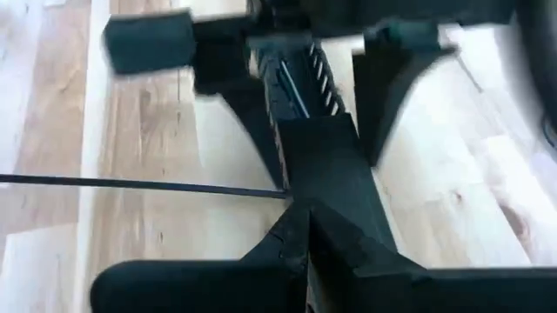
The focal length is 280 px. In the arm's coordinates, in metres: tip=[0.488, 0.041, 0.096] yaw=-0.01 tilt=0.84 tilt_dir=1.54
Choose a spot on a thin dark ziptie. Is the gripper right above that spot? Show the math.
Thin dark ziptie: at (131, 184)
Where the gripper would land: (292, 248)
Offset right in the picture ≈ -0.119 m
Offset up in the picture ≈ 0.043 m
Picture right, in the arm's axes = (cos(yaw), sin(yaw)) = (cos(-0.01), sin(-0.01)) = (1.000, -0.010)
Picture up, in the arm's axes = (-sin(yaw), cos(yaw)) = (0.010, 1.000)
Move = offset right · picture right + offset up · picture up = -0.119 · (1.000, -0.010) + 0.043 · (0.010, 1.000) = (-0.119, 0.044) m
Goal = tip + move = (0.488, 0.041) + (-0.119, 0.044) = (0.369, 0.085) m
Length of the move = √((-0.119)² + 0.044²) = 0.127 m
Lined up (within 0.02 m)? 0.127 ≥ 0.02, so no
